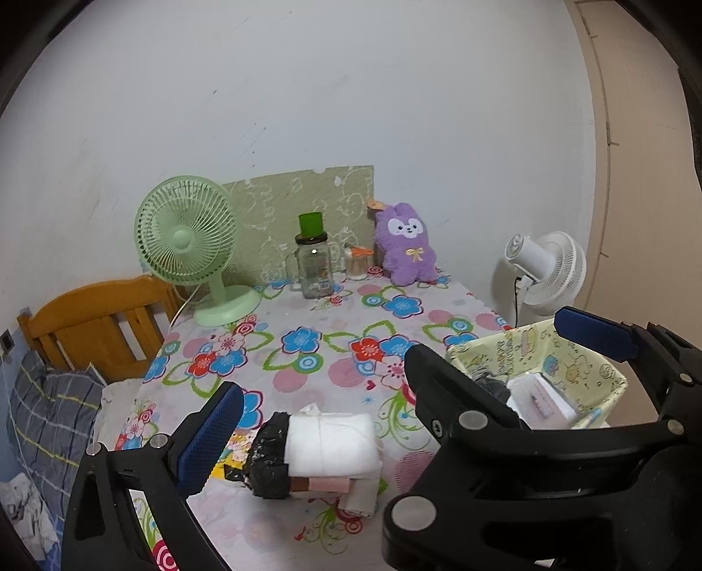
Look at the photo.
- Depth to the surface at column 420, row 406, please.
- around 82 millimeters
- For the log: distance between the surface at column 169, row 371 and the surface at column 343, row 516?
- around 393 millimeters
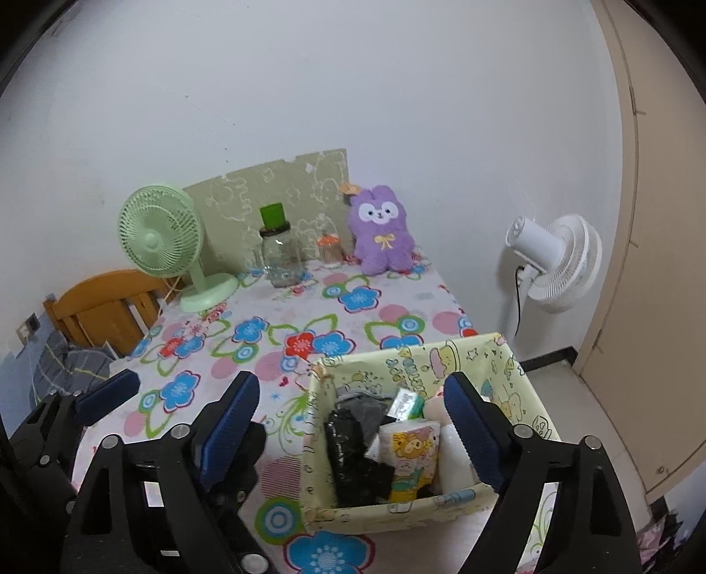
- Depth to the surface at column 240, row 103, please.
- around 489 millimeters
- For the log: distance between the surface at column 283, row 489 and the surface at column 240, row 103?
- around 755 millimeters
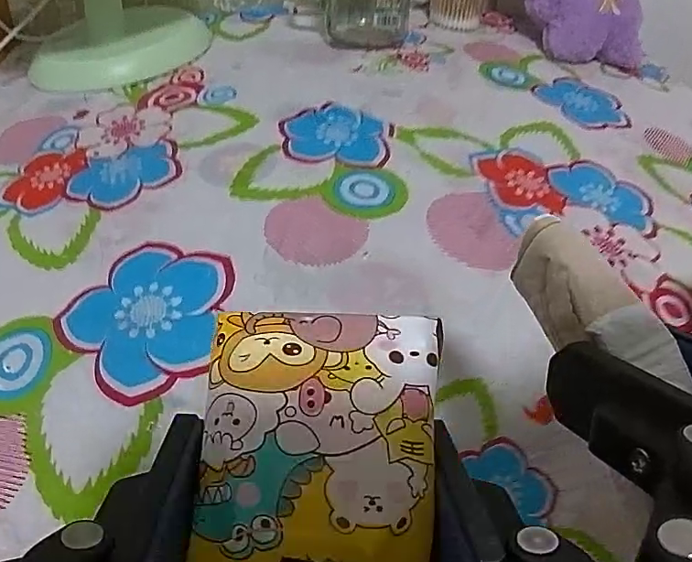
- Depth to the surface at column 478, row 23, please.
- around 527 millimeters
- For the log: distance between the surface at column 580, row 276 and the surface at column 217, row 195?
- around 226 millimeters
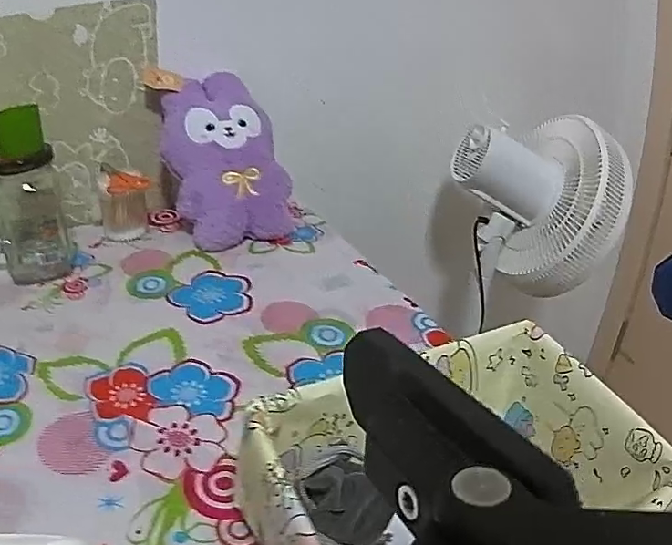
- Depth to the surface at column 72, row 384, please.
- around 406 millimeters
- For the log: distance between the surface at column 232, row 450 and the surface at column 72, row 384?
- around 149 millimeters
